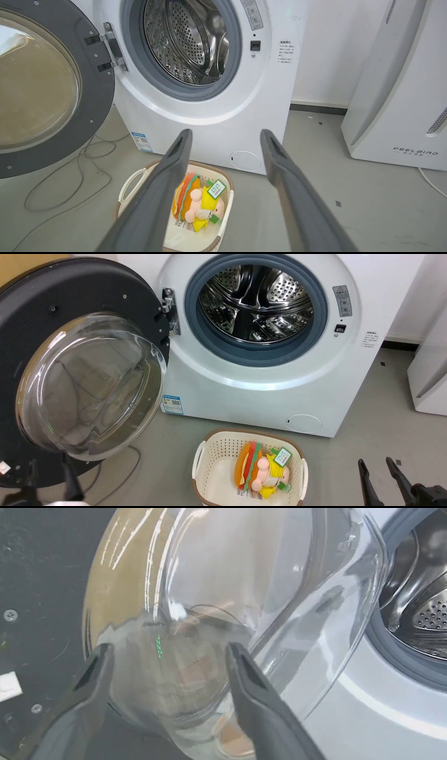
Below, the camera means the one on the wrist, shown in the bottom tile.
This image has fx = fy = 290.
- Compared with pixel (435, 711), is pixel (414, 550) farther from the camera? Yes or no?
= yes
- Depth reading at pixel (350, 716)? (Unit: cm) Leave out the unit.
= 57.2
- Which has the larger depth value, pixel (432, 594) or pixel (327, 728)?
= pixel (432, 594)
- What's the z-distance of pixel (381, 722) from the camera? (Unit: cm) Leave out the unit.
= 55.2
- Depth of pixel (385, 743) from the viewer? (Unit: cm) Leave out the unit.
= 56.9
